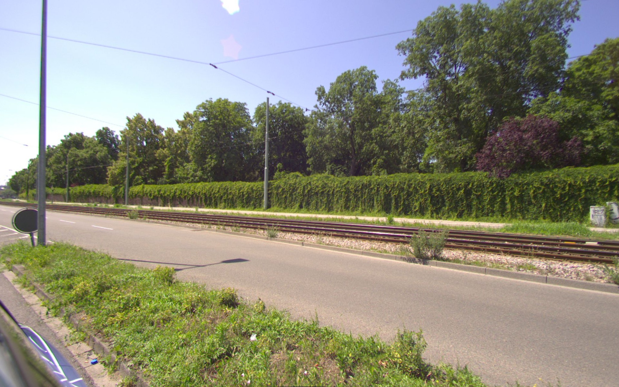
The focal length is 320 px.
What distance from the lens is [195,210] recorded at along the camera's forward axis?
117ft

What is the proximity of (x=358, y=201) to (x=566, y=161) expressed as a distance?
1236cm

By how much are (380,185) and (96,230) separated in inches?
676

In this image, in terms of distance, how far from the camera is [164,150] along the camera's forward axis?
53468mm

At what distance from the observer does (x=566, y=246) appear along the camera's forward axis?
10527 millimetres

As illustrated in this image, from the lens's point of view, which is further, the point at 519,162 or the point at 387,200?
the point at 387,200

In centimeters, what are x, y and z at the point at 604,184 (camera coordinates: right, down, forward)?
(1440, -38, 1546)

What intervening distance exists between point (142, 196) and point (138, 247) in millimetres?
42326

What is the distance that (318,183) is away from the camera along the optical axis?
26.4 m

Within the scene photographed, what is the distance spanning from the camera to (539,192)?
17121 millimetres

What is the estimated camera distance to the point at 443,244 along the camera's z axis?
7391 millimetres

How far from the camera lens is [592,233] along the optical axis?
12400mm

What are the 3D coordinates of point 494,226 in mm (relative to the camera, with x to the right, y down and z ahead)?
(8718, 1533, 14809)

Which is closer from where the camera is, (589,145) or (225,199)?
(589,145)

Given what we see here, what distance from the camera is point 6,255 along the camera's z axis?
7.33 metres

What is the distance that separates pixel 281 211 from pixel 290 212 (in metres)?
1.41

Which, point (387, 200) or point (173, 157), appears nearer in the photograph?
point (387, 200)

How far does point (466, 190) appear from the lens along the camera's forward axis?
19.4m

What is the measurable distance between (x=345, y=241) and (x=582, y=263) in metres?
6.40

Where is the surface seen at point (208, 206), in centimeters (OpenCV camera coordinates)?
(-1103, 155, 3674)

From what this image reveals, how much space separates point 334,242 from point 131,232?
9469 millimetres

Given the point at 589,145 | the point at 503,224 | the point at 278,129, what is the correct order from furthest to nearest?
1. the point at 278,129
2. the point at 589,145
3. the point at 503,224

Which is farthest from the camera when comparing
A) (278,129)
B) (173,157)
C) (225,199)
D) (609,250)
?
(173,157)
